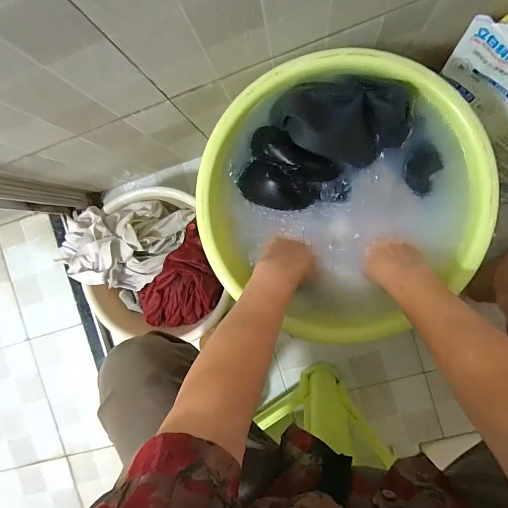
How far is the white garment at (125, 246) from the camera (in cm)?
68.4
